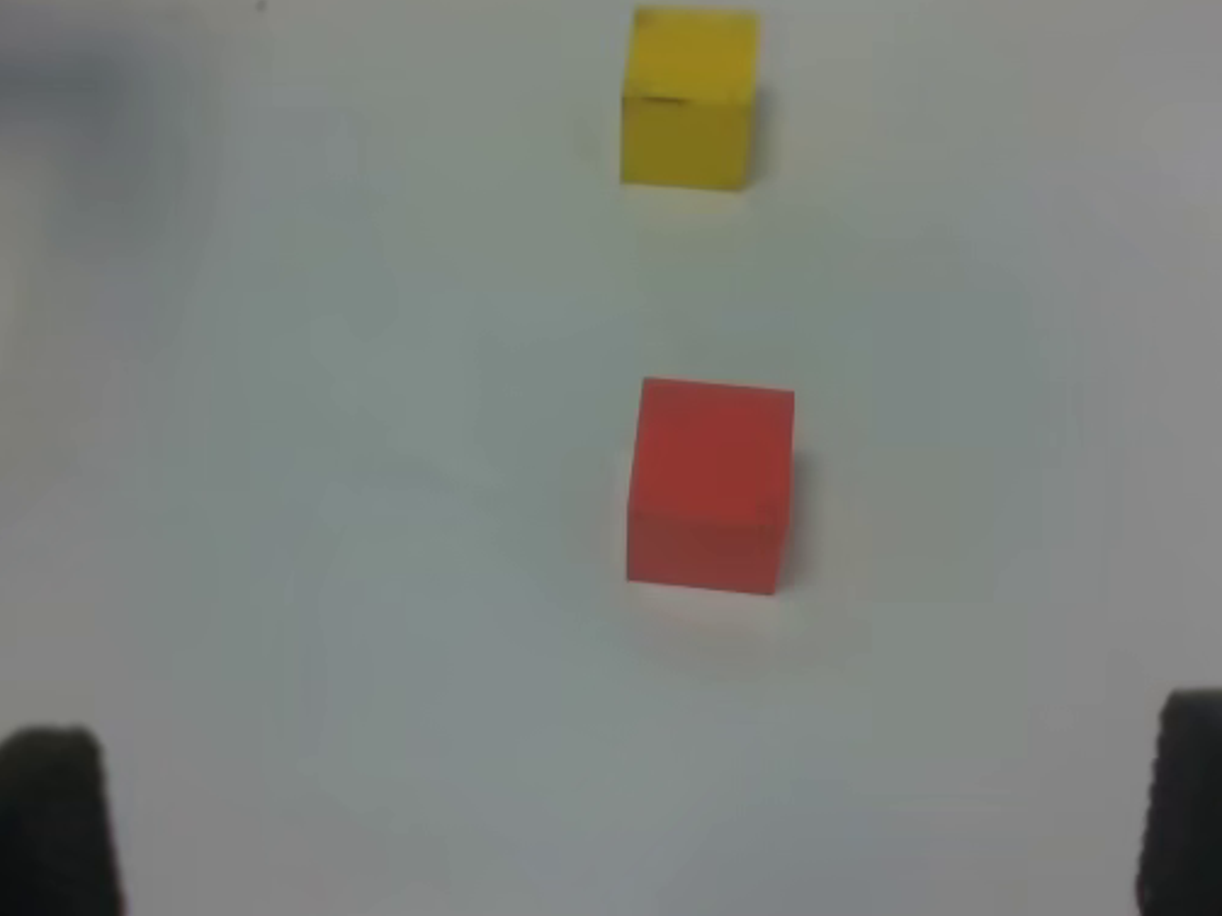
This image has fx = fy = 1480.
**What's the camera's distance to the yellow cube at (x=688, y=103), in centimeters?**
45.1 cm

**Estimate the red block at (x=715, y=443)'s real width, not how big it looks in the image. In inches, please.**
1.6 in

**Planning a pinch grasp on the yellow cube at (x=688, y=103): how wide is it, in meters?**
0.040 m

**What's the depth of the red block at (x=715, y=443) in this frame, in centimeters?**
37.7 cm

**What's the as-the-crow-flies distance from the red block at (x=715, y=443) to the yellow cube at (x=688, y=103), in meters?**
0.126 m

